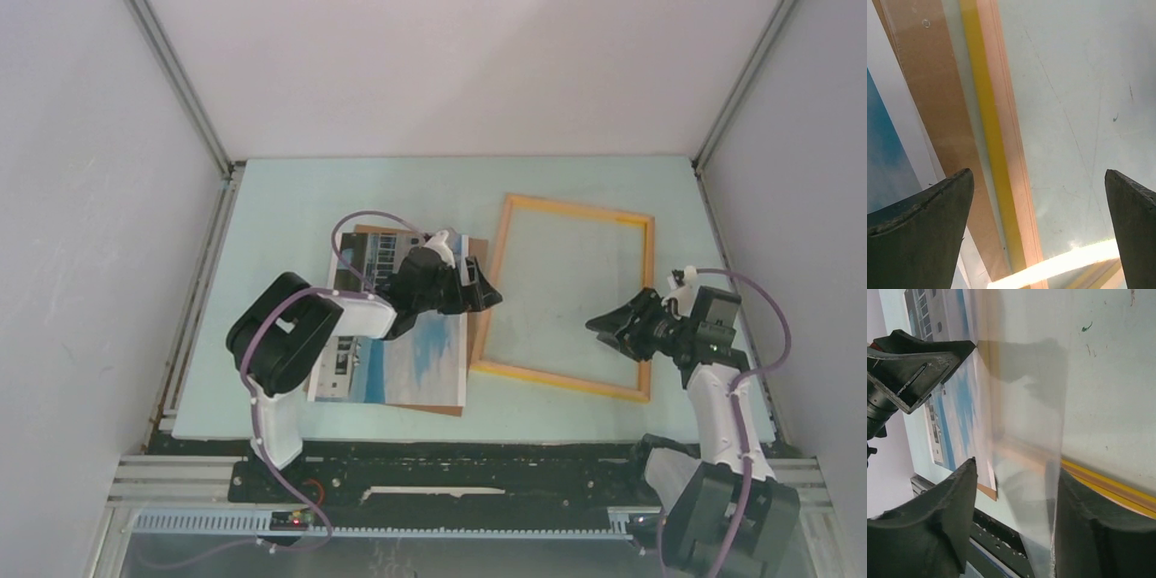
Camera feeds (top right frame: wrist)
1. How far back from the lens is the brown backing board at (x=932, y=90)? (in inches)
5.9in
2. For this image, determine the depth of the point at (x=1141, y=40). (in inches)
11.8in
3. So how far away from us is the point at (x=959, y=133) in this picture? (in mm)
161mm
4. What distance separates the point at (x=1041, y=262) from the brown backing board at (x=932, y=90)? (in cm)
14.0cm
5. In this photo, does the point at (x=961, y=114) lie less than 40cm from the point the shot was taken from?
yes
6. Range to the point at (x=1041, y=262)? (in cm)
18.7cm
